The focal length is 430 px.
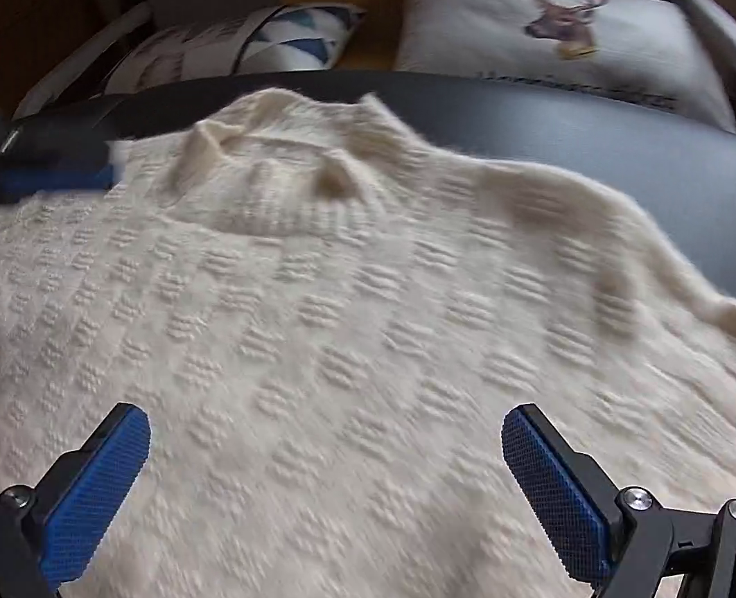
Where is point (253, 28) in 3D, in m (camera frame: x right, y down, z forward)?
(-0.176, -0.442, 0.574)

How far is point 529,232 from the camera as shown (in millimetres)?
168

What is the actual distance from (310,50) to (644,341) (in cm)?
60.7

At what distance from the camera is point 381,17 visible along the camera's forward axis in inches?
26.03

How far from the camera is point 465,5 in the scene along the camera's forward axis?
47.9cm

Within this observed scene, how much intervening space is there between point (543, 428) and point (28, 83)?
1539 millimetres

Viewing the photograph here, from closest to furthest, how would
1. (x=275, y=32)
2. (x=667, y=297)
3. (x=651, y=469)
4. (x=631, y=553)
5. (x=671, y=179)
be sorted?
(x=631, y=553) < (x=651, y=469) < (x=667, y=297) < (x=671, y=179) < (x=275, y=32)

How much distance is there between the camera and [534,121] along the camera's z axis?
0.774 ft

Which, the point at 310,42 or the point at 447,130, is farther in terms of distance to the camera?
the point at 310,42

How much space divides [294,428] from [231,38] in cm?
66.3

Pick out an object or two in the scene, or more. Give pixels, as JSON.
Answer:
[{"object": "cream knitted sweater", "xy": [326, 321]}]

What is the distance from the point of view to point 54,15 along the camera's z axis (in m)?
0.872

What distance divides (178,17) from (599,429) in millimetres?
1069

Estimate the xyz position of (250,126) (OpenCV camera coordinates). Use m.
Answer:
(-0.068, -0.102, 0.230)

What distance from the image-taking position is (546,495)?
0.088m

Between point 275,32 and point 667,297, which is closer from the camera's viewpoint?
point 667,297

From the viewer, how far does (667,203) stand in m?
0.189

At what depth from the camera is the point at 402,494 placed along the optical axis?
0.123m
